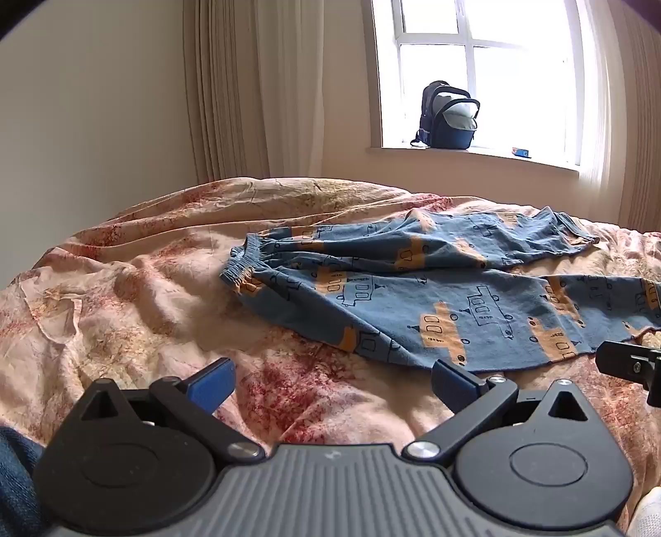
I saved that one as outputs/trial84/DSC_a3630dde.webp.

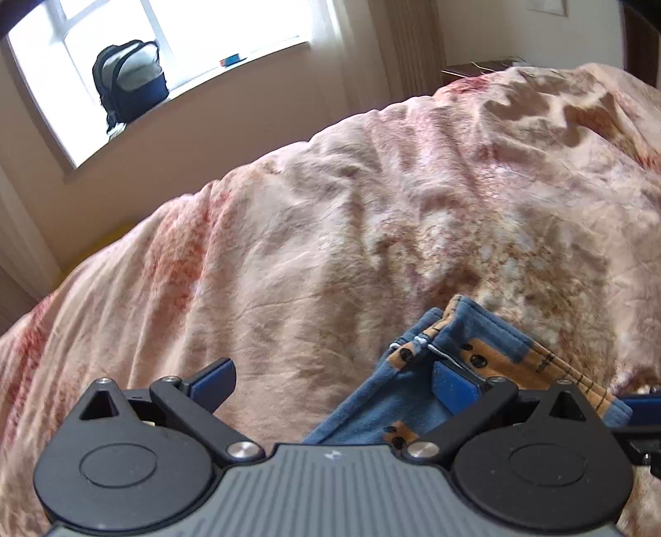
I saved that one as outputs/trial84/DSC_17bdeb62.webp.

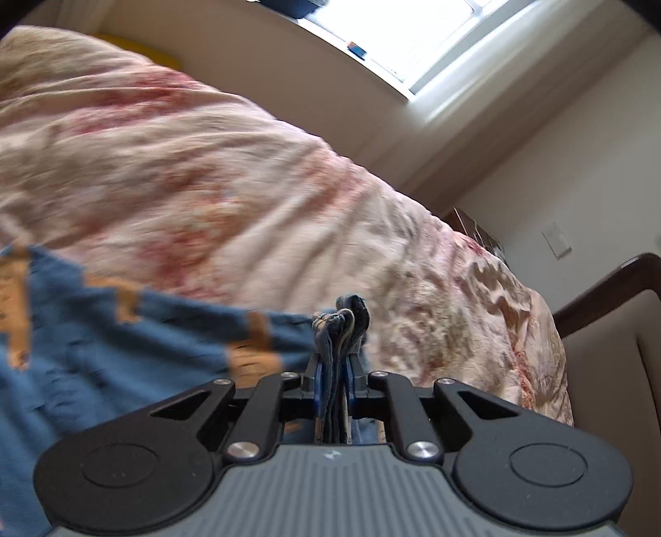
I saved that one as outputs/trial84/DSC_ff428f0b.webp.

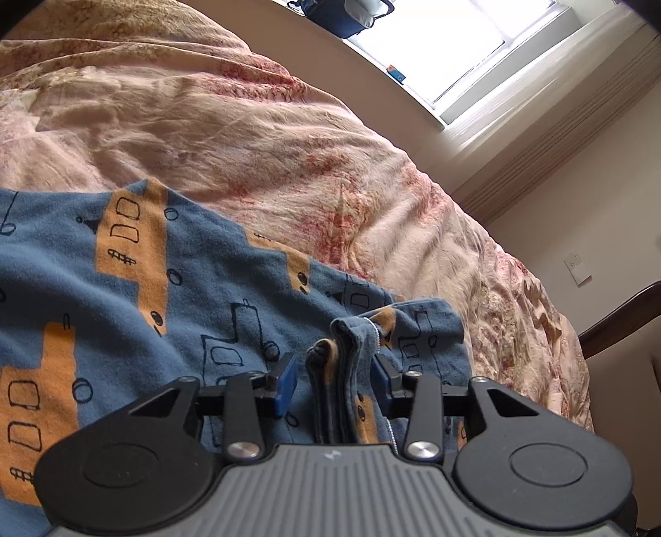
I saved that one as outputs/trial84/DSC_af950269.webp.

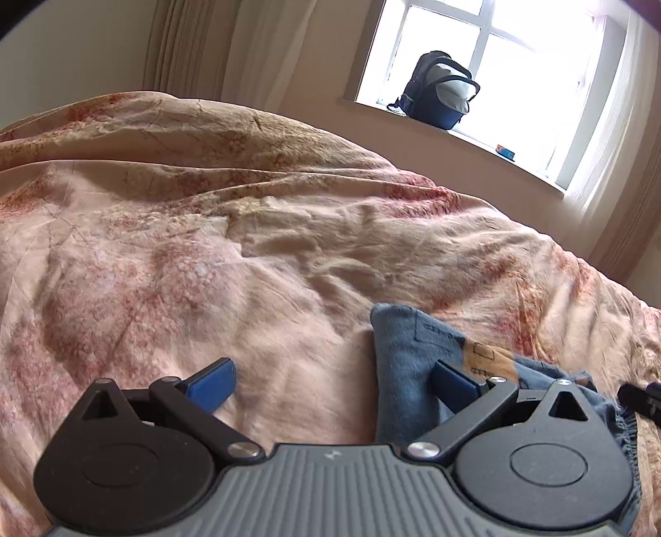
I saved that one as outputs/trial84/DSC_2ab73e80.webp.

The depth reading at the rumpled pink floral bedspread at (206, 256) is 0.7ft.
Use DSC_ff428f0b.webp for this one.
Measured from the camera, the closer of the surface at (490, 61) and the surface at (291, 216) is the surface at (291, 216).
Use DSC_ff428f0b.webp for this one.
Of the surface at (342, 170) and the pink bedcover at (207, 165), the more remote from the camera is the surface at (342, 170).
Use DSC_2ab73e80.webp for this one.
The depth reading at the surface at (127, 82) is 4.1ft.
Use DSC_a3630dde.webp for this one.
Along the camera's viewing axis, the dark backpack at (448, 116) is 4.9ft out.
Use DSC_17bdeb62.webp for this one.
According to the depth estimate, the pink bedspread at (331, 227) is 0.7ft from the camera.
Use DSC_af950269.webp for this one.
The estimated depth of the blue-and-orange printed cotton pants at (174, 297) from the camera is 0.5ft.
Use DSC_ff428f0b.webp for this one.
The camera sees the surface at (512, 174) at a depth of 4.6ft.
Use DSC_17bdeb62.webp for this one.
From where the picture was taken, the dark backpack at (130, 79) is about 2.9ft away.
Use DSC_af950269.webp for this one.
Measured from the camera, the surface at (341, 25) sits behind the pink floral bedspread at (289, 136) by 2.9ft.
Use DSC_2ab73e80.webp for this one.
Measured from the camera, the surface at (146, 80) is 4.4ft away.
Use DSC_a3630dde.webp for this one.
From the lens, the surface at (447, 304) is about 1.1ft away.
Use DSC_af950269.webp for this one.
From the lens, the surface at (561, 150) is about 4.1ft away.
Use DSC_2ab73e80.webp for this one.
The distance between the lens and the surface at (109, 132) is 0.9ft.
